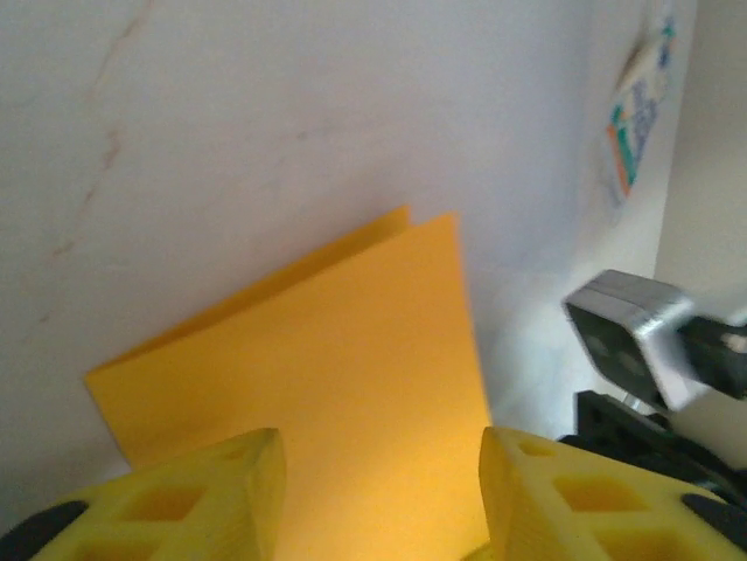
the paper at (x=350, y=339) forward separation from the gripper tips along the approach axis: 4.3 centimetres
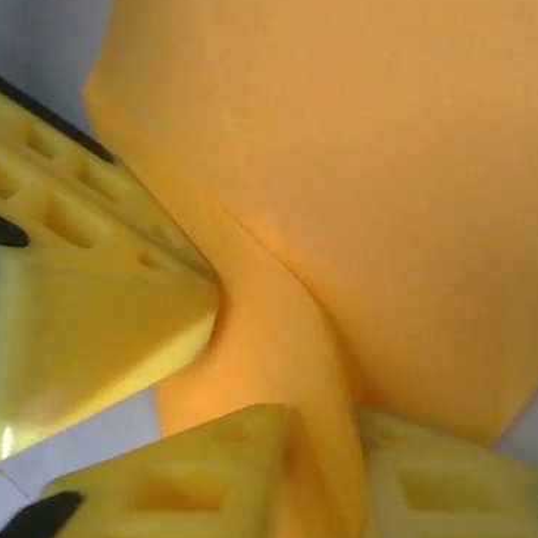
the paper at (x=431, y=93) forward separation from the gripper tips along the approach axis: 1.0 centimetres
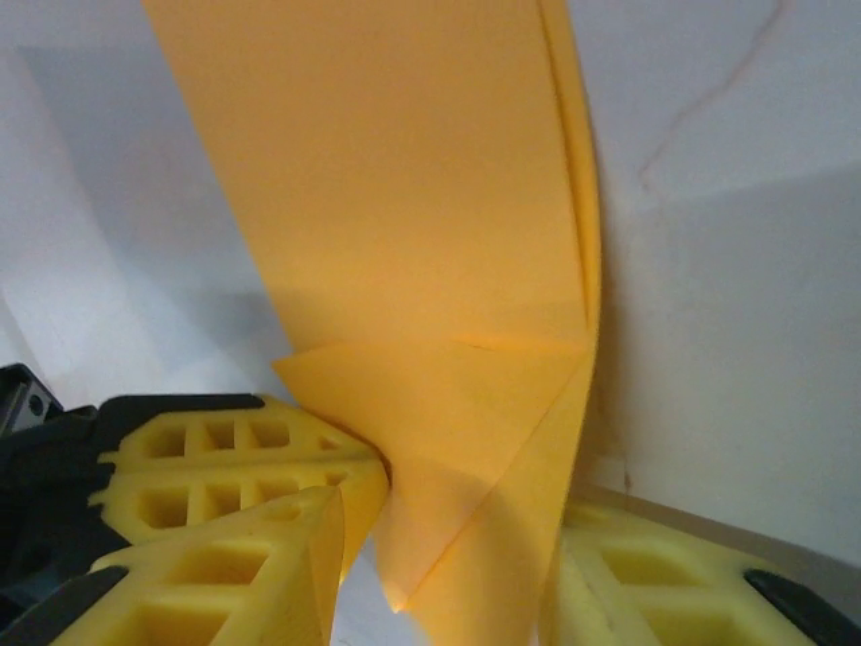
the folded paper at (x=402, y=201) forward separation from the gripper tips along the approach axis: 2.9 centimetres
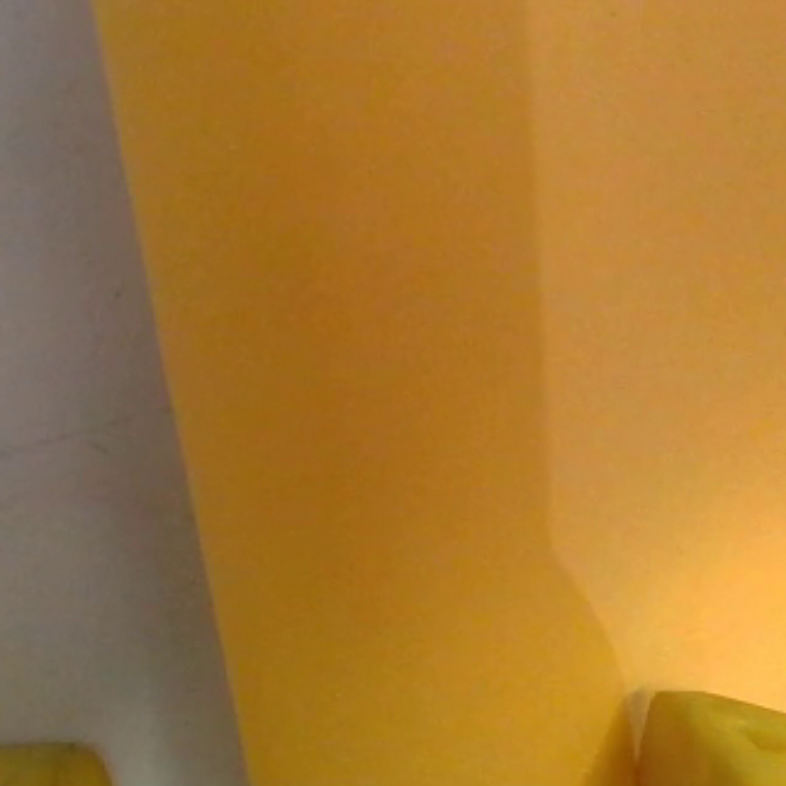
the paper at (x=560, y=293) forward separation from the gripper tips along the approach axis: 1.4 centimetres
